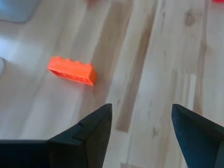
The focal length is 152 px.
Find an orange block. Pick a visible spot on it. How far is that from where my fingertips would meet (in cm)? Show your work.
Where the fingertips would meet: pixel (144, 111), depth ≈ 11.0 cm
Orange block: pixel (71, 70), depth ≈ 21.4 cm
Ahead = object depth − fingertip depth = 21.4 − 11.0 = 10.4 cm
Right of the fingertips ≈ -9.4 cm
Down from the fingertips ≈ -4.0 cm
Straight-line distance = √(ahead² + right² + down²) = √(10.4² + (-9.4)² + (-4.0)²) = 14.6 cm
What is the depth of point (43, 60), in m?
0.25
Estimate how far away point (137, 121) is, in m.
0.23
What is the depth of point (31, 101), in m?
0.23
